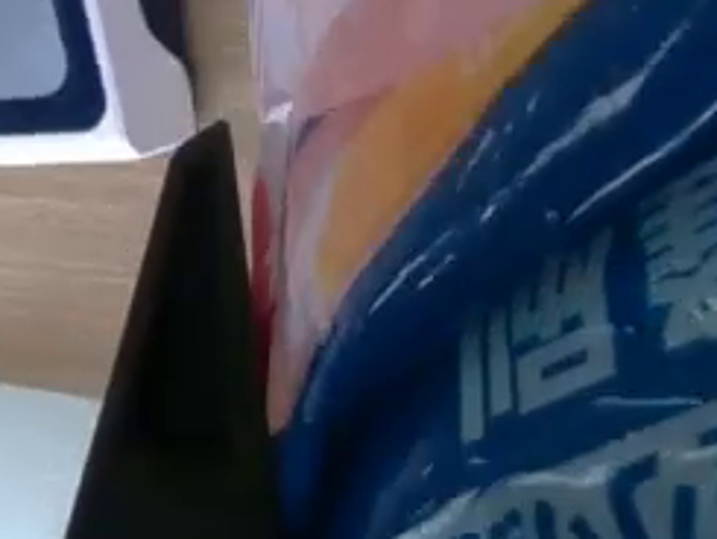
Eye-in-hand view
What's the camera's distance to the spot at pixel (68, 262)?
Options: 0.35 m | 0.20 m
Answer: 0.35 m
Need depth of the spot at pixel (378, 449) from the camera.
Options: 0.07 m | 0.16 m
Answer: 0.07 m
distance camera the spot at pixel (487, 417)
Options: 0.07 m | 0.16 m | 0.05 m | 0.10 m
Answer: 0.07 m
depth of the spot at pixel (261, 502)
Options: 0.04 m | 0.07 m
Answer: 0.07 m
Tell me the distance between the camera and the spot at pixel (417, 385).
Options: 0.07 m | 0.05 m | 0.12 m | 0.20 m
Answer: 0.07 m
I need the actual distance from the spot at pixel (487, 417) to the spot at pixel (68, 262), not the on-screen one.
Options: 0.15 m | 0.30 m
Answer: 0.30 m
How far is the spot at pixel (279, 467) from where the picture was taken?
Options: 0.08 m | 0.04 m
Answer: 0.08 m
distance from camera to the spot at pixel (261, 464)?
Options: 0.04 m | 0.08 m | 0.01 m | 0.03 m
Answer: 0.08 m
